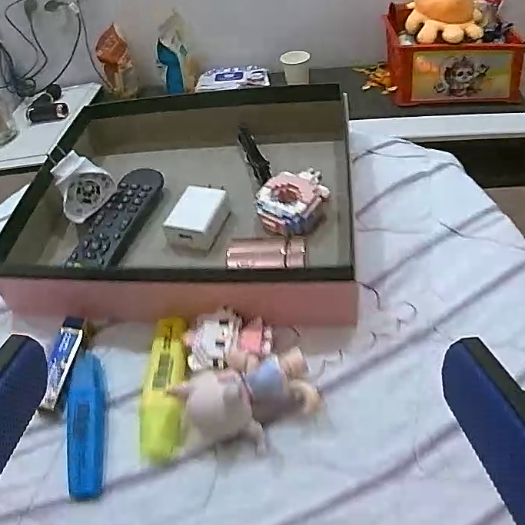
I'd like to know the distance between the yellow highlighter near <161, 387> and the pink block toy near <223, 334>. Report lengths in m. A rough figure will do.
0.05 meters.

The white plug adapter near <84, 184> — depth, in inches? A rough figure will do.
16 inches.

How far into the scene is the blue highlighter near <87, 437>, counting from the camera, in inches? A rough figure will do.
10 inches.

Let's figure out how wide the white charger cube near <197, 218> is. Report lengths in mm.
45 millimeters.

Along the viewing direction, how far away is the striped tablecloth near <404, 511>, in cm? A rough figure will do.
21 centimeters.

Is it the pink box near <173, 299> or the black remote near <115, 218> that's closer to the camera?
The pink box.

